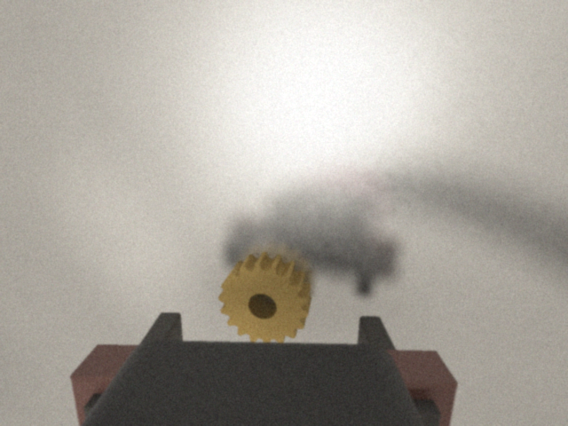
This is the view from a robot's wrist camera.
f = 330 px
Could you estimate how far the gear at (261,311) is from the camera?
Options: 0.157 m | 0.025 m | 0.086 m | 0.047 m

0.157 m

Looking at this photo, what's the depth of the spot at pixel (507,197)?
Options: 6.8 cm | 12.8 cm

12.8 cm

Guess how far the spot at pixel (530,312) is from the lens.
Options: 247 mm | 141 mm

141 mm

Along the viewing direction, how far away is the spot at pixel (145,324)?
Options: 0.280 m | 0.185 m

0.185 m

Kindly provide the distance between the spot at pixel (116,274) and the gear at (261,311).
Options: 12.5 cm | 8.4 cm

8.4 cm

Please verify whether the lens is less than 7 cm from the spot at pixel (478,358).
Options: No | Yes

No

